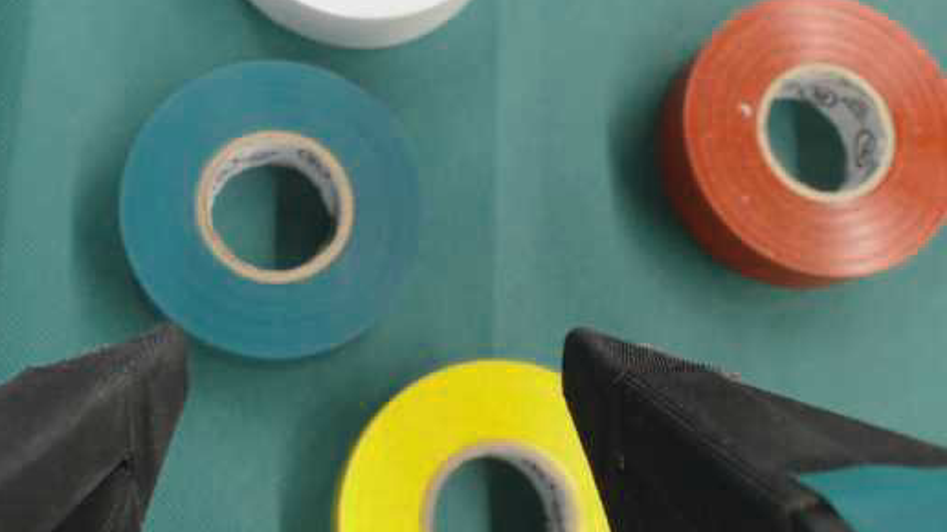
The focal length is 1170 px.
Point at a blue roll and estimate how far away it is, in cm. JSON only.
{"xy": [239, 120], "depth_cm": 27.7}
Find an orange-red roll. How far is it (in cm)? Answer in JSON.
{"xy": [830, 52], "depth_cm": 29.7}
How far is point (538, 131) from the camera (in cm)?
30.4
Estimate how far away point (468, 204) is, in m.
0.298
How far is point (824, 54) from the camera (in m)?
0.296
